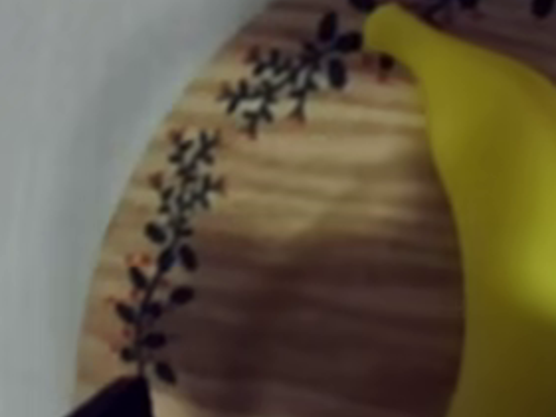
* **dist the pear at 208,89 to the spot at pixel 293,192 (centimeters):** not in this picture
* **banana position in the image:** 521,283
